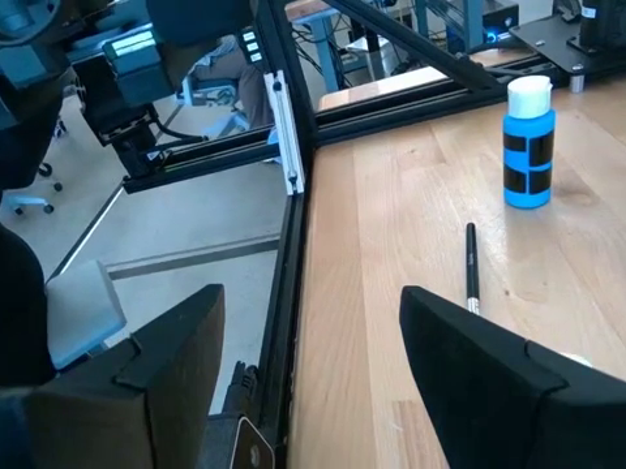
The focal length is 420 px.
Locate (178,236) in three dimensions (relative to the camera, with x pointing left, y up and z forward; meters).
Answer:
(0.680, -0.010, 2.083)

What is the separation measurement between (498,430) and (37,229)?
313.7 cm

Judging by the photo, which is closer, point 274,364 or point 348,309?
point 274,364

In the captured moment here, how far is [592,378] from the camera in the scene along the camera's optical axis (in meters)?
0.066

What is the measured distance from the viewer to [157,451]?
0.062 m

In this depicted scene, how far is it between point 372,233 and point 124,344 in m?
0.328

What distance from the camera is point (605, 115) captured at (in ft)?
1.419

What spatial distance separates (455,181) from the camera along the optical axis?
414mm

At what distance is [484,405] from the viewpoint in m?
0.074

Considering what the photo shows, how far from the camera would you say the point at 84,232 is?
2407 mm

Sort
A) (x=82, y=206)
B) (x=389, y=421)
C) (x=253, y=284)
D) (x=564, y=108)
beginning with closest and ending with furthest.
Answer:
(x=389, y=421) → (x=564, y=108) → (x=253, y=284) → (x=82, y=206)

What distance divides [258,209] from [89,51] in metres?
1.866

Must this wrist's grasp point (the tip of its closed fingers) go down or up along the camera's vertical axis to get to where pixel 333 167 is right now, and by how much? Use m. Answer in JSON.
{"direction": "up", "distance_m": 0.097}

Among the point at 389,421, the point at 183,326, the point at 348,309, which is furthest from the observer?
the point at 348,309

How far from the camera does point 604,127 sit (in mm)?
417

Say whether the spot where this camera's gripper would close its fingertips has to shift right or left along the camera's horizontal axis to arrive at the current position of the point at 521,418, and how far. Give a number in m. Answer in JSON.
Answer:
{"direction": "right", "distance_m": 0.030}

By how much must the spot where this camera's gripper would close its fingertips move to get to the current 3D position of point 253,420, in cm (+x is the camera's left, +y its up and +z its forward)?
(3.7, -9.3, 14.1)

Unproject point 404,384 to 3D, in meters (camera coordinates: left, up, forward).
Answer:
(-0.055, -0.091, 0.262)

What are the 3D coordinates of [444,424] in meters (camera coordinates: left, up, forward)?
(-0.026, -0.038, 0.087)

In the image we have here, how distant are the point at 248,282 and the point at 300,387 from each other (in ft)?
4.498

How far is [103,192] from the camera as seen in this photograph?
2.822 meters

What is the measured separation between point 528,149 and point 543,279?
0.321 ft

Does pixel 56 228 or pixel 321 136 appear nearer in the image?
pixel 321 136

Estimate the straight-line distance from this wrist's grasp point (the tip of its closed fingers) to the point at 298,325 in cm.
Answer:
22.2

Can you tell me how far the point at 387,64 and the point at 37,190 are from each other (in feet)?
9.251

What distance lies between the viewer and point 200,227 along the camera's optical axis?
209.0 centimetres

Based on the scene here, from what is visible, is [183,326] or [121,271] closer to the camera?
[183,326]
